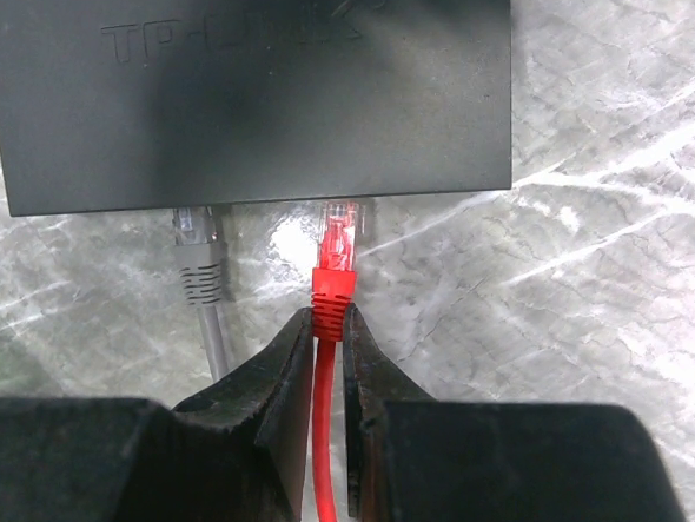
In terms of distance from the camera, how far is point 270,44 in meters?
0.131

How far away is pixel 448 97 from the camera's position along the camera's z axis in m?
0.128

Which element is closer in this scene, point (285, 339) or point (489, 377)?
point (285, 339)

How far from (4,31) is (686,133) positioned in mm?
214

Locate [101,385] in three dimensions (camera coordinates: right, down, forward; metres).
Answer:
(-0.099, 0.050, 0.184)

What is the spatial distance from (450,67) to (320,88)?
3.6cm

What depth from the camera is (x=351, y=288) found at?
14.1cm

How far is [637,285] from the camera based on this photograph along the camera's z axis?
0.152 meters

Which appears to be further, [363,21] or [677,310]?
[677,310]

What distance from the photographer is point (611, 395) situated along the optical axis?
0.521 feet

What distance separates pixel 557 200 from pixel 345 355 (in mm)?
95

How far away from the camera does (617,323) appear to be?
155 millimetres

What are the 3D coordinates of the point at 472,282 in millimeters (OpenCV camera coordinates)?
(43, 7, 159)

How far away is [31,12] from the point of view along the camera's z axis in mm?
138

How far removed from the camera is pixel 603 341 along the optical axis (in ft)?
0.514

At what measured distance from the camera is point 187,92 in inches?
5.32

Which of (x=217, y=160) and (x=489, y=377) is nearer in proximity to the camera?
(x=217, y=160)

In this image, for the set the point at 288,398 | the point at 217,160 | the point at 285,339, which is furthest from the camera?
the point at 217,160

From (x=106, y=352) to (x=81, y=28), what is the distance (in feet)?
0.381

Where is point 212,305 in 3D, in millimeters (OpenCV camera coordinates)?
(-48, 16, 165)

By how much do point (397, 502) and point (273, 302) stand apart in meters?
0.143

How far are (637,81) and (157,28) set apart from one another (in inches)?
5.78

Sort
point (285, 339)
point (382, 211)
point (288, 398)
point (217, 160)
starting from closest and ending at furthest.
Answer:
point (288, 398) → point (285, 339) → point (217, 160) → point (382, 211)
